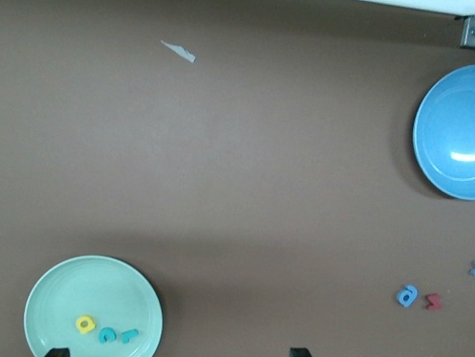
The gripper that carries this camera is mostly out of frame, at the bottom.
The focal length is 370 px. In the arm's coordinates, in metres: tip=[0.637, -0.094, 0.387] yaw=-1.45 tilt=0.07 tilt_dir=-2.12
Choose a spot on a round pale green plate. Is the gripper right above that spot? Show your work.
Round pale green plate: at (100, 287)
Where the gripper would land: (184, 223)
Offset right in the image ≈ -0.127 m
Offset up in the image ≈ -0.092 m
Image right, in the arm's axes = (cos(yaw), sin(yaw)) = (cos(-1.45), sin(-1.45)) = (0.121, -0.993)
Image up, in the arm's axes = (-sin(yaw), cos(yaw)) = (0.993, 0.121)
Move = offset right * image right + offset up * image up = -0.127 * (0.121, -0.993) + (-0.092) * (0.993, 0.121) = (-0.107, 0.115) m
New position = tip + move = (0.637, -0.094) + (-0.107, 0.115) = (0.530, 0.021) m
Distance to move = sqrt((-0.107)^2 + 0.115^2) = 0.157 m
Lined up (within 0.02 m)? 0.157 >= 0.02, so no
